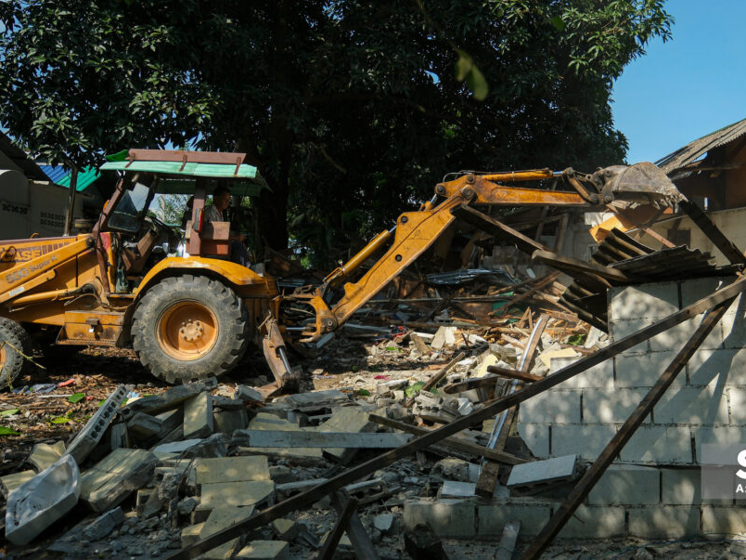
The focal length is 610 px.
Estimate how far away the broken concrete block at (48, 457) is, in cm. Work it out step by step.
Endpoints: (29, 455), (63, 454)
Actual span ≈ 25.1 cm
Apparent span = √((63 − 29)² + (455 − 454)²) = 34 px
Depth = focal length × actual span / apparent span = 610 × 25.1 / 34 = 450.3 cm
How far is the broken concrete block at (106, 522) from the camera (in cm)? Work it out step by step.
Endpoints: (84, 539), (122, 510)
Actual span ≈ 29.3 cm
Apparent span = √((122 − 84)² + (539 − 510)²) = 48 px
Depth = focal length × actual span / apparent span = 610 × 29.3 / 48 = 372.4 cm
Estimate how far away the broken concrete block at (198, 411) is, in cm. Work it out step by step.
Endpoints: (203, 391), (203, 437)
Actual span ≈ 38.2 cm
Apparent span = 437 − 391 = 46 px
Depth = focal length × actual span / apparent span = 610 × 38.2 / 46 = 506.6 cm
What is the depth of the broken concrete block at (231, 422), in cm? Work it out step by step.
Endpoints: (213, 422), (248, 422)
Actual span ≈ 30.1 cm
Apparent span = 248 − 213 = 35 px
Depth = focal length × actual span / apparent span = 610 × 30.1 / 35 = 524.6 cm
